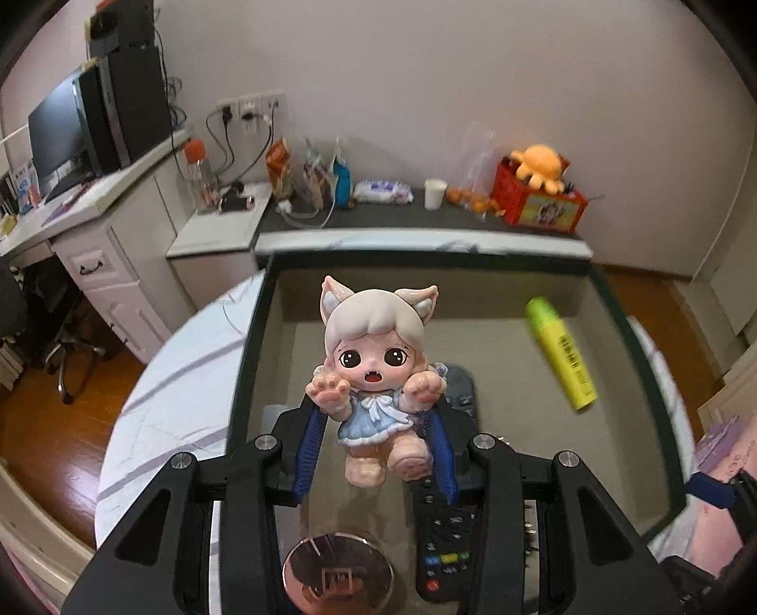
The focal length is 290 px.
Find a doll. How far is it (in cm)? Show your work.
Location: (374, 383)
Edges: (312, 378), (445, 390)
Apparent size = sqrt((445 - 312)^2 + (390 - 378)^2) = 134 px
Real size ≈ 4.5 cm
Distance from the camera = focal length * real size / apparent size = 290 * 4.5 / 134 = 9.7 cm
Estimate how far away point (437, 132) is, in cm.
85.3
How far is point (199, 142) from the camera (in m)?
0.671
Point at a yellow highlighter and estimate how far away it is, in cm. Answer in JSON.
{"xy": [550, 331], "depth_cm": 20.7}
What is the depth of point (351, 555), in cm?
8.7
